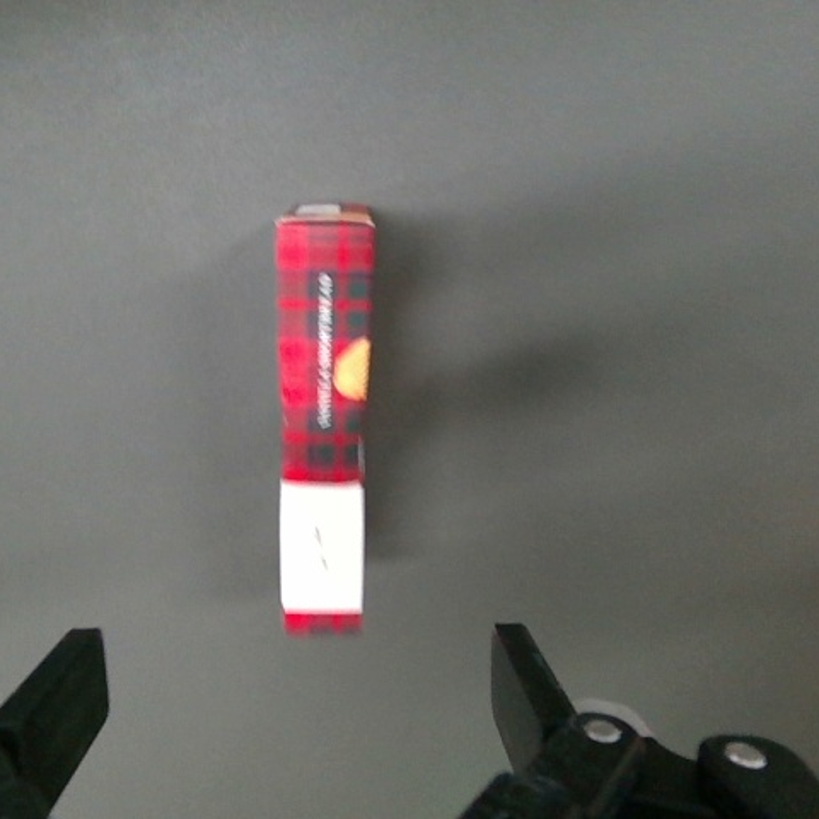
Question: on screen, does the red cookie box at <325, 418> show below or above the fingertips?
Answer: In the photo, the red cookie box at <325, 418> is above the fingertips.

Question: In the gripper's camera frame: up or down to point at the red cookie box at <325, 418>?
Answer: Up, in its own frame.

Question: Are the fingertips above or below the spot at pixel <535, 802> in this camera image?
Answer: The fingertips appear above the spot at pixel <535, 802> in the camera image.

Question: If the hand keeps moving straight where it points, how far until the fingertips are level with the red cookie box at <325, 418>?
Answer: 14.6 centimeters along the approach axis.

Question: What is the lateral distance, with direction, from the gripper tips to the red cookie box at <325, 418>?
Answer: From here, 0.5 centimeters right.

